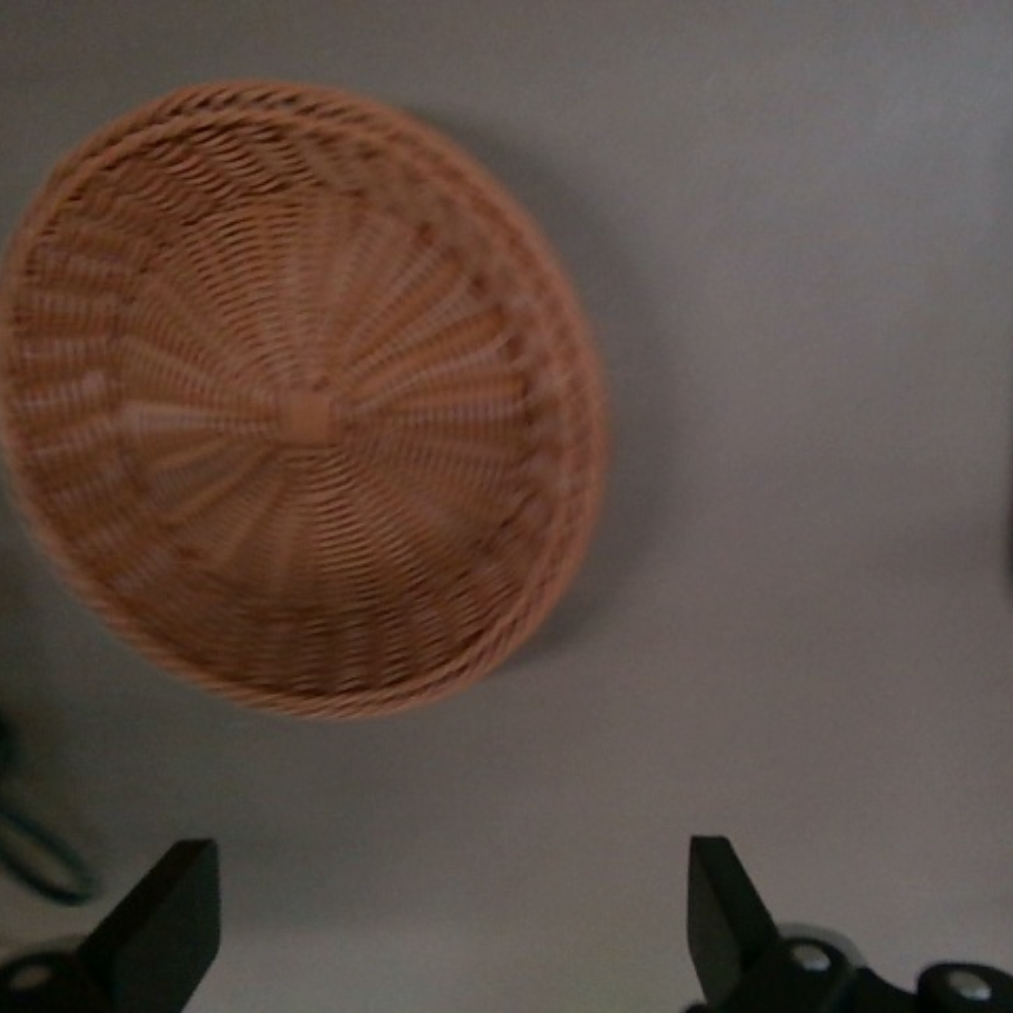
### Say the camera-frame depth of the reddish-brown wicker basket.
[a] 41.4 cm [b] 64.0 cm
a

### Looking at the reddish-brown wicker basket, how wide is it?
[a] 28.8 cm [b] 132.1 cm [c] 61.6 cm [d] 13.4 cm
a

